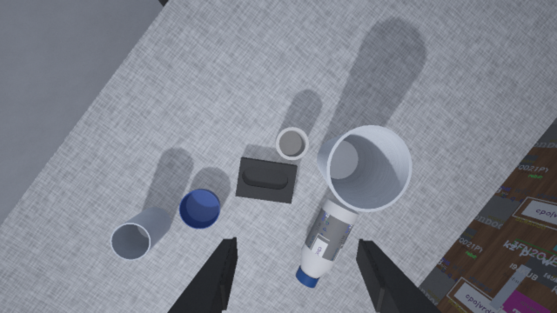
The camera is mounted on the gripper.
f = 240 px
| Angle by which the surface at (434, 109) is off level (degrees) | 0 degrees |
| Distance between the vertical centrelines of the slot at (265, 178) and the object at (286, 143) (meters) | 0.06 m |
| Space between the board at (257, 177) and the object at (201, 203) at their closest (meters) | 0.02 m |
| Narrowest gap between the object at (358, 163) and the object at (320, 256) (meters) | 0.02 m |
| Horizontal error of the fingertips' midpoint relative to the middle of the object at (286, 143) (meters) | 0.05 m |
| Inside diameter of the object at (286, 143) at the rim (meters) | 0.03 m |
